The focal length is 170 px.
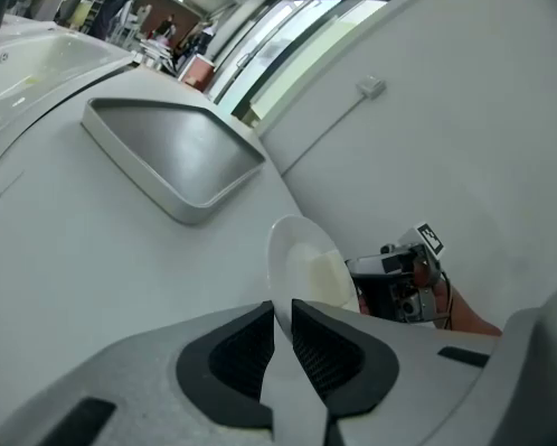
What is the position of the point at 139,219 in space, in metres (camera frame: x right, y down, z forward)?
(-0.146, -0.003, 0.147)

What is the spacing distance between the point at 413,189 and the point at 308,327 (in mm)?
571

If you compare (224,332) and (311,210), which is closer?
(224,332)

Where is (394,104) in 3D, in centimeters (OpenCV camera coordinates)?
(43.3, -43.6, 47.7)

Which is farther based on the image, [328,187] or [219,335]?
[328,187]

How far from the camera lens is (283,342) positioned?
6.91 inches

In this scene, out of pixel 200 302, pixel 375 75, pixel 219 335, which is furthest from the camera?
pixel 375 75

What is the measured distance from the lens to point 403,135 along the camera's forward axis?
466 millimetres

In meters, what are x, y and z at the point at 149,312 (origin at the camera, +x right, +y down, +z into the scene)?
(-0.104, 0.073, 0.108)

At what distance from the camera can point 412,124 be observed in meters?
0.443

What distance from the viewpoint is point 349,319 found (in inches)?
3.03

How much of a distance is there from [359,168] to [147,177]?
61.3 cm

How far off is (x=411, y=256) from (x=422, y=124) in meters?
0.534

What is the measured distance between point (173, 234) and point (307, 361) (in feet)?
0.564

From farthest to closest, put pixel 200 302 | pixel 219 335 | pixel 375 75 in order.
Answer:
pixel 375 75 → pixel 200 302 → pixel 219 335

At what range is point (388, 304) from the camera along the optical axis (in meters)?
0.209

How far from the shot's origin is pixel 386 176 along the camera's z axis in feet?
1.648

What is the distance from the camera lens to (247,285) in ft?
0.656

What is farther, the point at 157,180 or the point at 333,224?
the point at 333,224

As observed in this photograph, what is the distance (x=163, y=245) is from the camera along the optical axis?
0.152 m

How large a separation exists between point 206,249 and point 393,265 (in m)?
0.235

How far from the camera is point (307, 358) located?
0.089 m

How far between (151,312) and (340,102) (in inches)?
33.42
